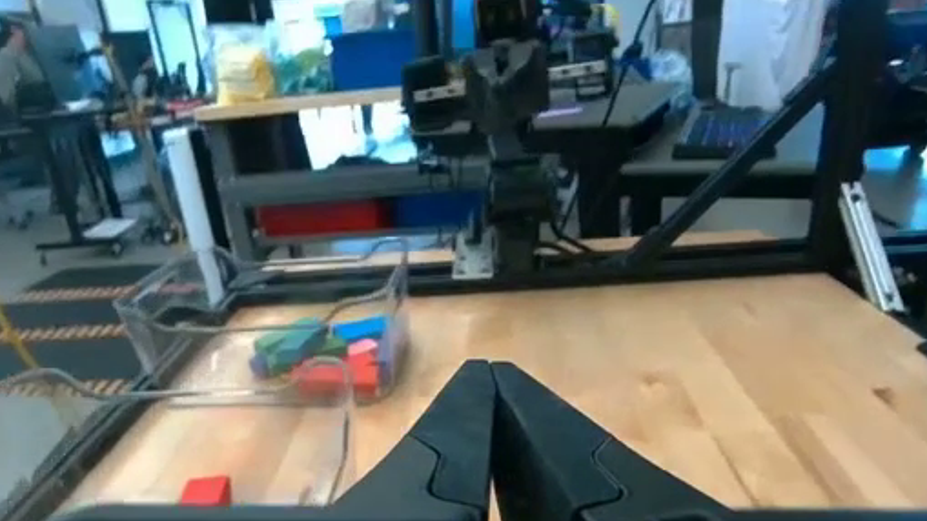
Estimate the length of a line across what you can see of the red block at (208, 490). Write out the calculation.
True span ≈ 3.2 cm
Endpoints: (184, 490), (230, 490)
Span in pixels = 230 − 184 = 46 px
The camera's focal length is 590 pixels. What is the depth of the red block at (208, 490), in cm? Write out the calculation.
Distance = focal length × true span / span in pixels = 590 × 3.2 / 46 = 41.0 cm
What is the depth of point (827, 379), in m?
0.483
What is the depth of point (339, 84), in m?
2.288
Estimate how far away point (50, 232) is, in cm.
446.2
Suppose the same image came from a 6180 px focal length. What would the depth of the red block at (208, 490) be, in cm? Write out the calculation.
Distance = focal length × true span / span in pixels = 6180 × 3.2 / 46 = 429.9 cm
